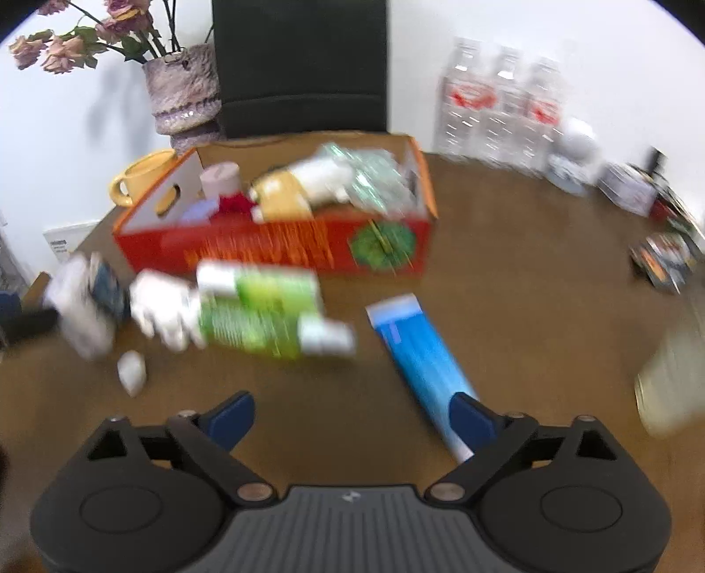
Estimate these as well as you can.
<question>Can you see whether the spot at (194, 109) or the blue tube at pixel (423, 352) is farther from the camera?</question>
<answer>spot at (194, 109)</answer>
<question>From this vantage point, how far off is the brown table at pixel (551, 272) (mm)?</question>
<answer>322</answer>
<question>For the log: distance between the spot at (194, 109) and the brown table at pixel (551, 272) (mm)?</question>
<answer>573</answer>
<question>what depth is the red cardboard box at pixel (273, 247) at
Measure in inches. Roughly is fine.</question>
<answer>11</answer>
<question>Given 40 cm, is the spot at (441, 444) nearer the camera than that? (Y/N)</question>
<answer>Y.</answer>
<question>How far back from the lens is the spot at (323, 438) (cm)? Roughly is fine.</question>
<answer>21</answer>
